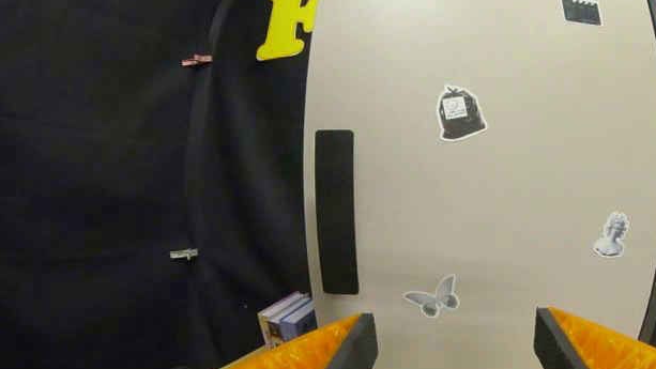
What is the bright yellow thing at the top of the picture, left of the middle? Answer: A yellow letter F
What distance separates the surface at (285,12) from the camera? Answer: 97.1 cm
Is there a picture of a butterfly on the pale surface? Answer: Yes, there is a grey butterfly on it.
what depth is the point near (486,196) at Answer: 27.1 cm
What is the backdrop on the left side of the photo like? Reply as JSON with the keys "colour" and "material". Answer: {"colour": "black", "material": "fabric"}
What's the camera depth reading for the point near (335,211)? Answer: 31.4 cm
